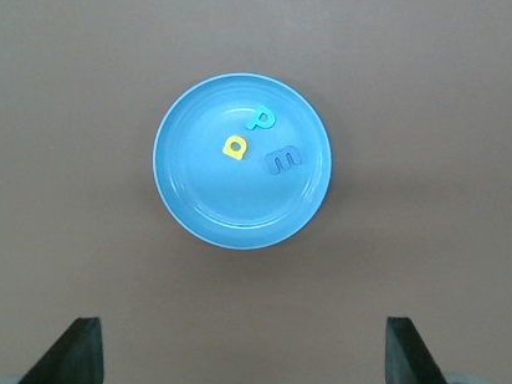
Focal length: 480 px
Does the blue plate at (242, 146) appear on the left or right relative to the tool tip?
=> It's left for the blue plate at (242, 146).
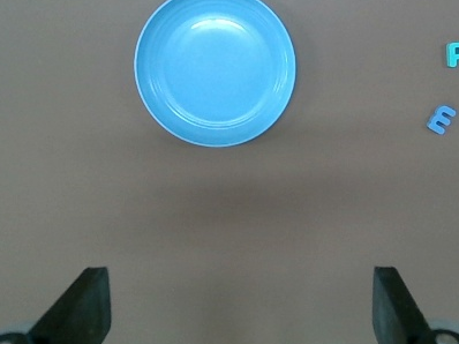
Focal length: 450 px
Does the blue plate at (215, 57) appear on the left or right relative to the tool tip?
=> It's left for the blue plate at (215, 57).
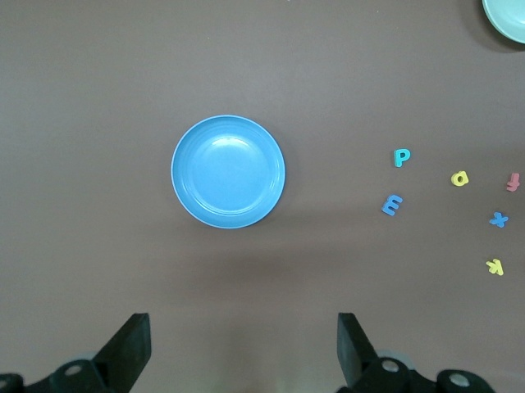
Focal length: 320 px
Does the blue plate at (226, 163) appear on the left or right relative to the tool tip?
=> It's left for the blue plate at (226, 163).
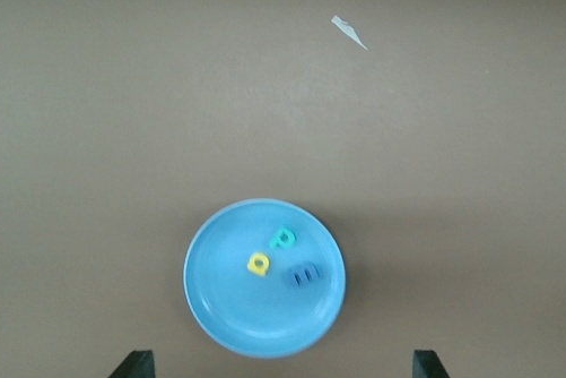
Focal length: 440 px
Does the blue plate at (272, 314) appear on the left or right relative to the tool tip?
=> It's left for the blue plate at (272, 314).
